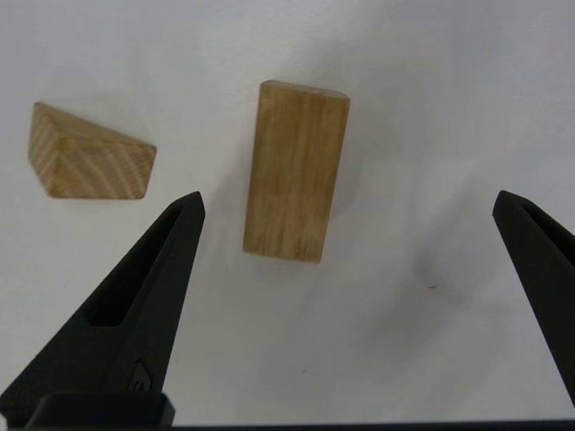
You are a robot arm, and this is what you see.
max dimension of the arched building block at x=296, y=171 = 6.0 centimetres.
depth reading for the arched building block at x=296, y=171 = 13.0 centimetres.
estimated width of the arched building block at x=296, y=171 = 2.9 centimetres.
